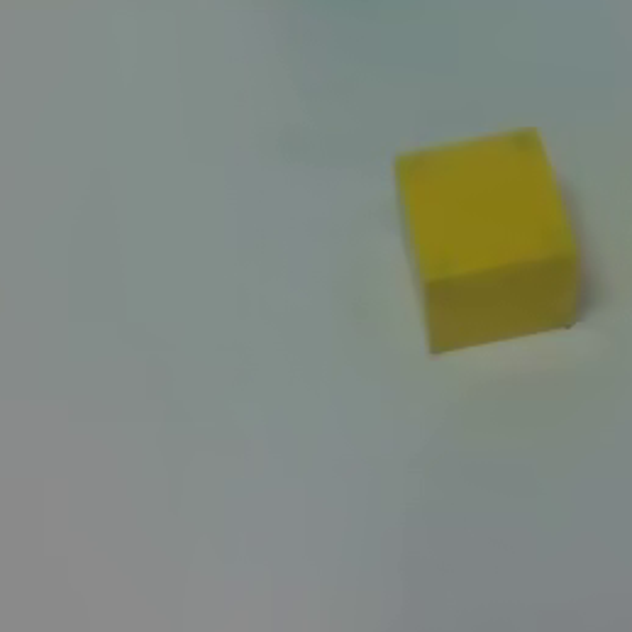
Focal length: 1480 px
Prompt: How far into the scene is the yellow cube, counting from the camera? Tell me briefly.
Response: Looking through the camera, the yellow cube is about 36.8 cm away.

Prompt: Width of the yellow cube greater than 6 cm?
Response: No.

